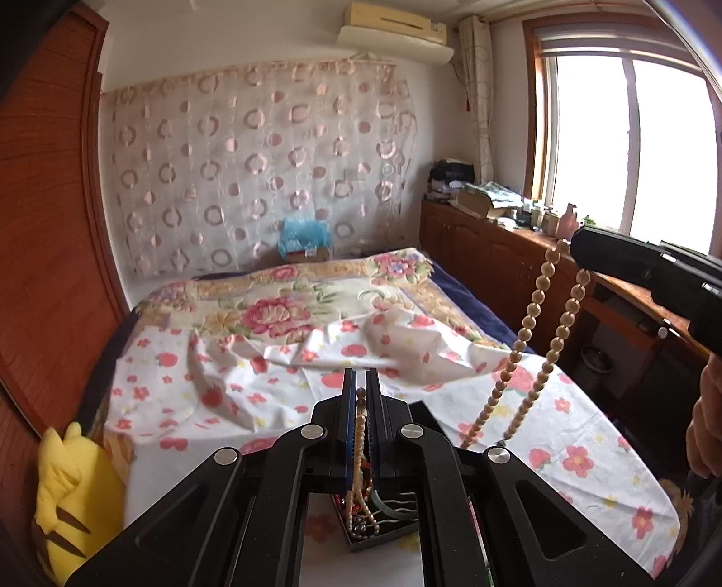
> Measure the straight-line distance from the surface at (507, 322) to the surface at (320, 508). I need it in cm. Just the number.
160
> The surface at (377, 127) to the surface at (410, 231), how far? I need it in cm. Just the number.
90
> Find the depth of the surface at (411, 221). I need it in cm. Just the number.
225
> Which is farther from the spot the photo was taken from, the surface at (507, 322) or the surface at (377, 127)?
surface at (377, 127)
